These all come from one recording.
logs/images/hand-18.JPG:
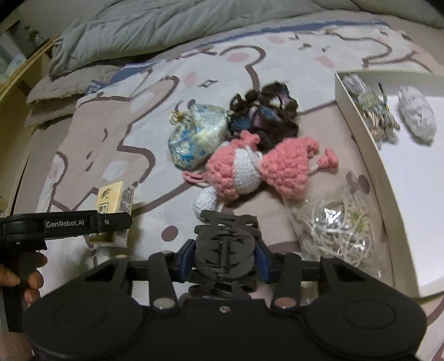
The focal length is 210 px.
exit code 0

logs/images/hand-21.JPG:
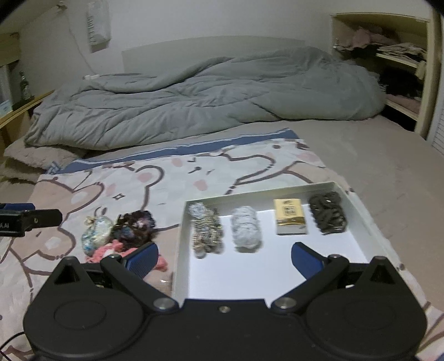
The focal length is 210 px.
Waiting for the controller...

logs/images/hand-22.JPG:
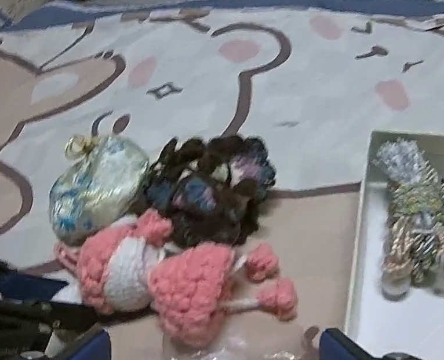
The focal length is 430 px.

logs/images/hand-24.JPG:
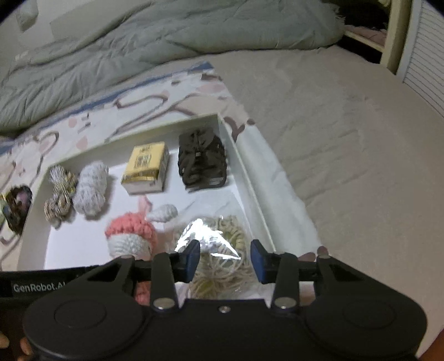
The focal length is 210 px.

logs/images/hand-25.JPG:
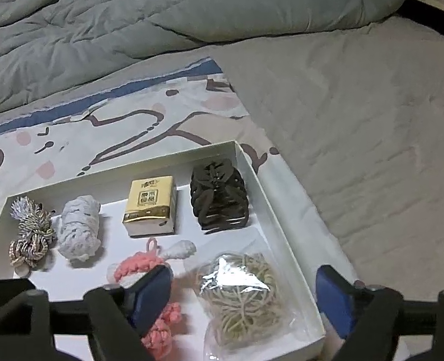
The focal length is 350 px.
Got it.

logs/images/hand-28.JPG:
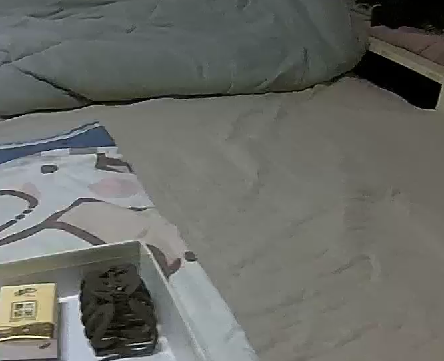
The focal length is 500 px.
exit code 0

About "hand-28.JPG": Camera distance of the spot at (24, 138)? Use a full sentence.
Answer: The spot at (24, 138) lies at roughly 30.0 in from the camera.
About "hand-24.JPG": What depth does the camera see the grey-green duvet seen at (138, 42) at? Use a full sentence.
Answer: The camera sees the grey-green duvet seen at (138, 42) at a depth of 21.0 in.
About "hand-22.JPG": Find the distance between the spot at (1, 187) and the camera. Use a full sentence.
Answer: The range from the camera to the spot at (1, 187) is 15.1 in.
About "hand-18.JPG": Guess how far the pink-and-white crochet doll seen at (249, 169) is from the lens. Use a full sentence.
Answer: The distance between the camera and the pink-and-white crochet doll seen at (249, 169) comes out to 7.7 in.
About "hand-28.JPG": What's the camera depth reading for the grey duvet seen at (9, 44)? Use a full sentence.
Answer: As far as I can tell, the grey duvet seen at (9, 44) is 32.7 in from the camera.
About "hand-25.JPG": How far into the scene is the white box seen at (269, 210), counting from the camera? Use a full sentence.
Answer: The white box seen at (269, 210) has a depth from the camera of 13.5 in.
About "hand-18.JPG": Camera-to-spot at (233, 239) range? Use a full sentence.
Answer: From where the picture was taken, the spot at (233, 239) is about 5.1 in away.
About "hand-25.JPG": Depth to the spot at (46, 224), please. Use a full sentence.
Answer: In camera coordinates, the spot at (46, 224) has a depth of 15.5 in.
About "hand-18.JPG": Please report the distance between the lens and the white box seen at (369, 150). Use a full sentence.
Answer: The camera sees the white box seen at (369, 150) at a depth of 6.7 in.
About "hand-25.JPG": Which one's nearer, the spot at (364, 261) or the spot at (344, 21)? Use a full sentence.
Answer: When the spot at (364, 261) and the spot at (344, 21) are compared by distance to the camera, the closer is the spot at (364, 261).
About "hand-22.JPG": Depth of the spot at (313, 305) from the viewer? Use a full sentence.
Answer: Along the camera's viewing axis, the spot at (313, 305) is 10.0 in out.
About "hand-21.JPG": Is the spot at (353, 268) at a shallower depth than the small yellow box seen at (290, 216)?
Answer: Yes.
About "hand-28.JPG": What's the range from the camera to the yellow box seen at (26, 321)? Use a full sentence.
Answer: The yellow box seen at (26, 321) sits 14.8 in from the camera.
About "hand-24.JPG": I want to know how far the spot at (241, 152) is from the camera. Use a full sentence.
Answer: In camera coordinates, the spot at (241, 152) has a depth of 10.9 in.
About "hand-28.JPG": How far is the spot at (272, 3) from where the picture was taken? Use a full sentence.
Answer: As far as I can tell, the spot at (272, 3) is 42.1 in from the camera.
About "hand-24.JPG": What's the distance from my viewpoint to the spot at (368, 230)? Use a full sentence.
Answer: The spot at (368, 230) appears at a camera distance of 8.8 in.
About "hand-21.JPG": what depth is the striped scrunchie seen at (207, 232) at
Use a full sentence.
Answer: The range from the camera to the striped scrunchie seen at (207, 232) is 13.7 in.
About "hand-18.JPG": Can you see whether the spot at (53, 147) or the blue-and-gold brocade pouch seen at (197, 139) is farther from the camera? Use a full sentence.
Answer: Between the spot at (53, 147) and the blue-and-gold brocade pouch seen at (197, 139), the more distant from the lens is the spot at (53, 147).
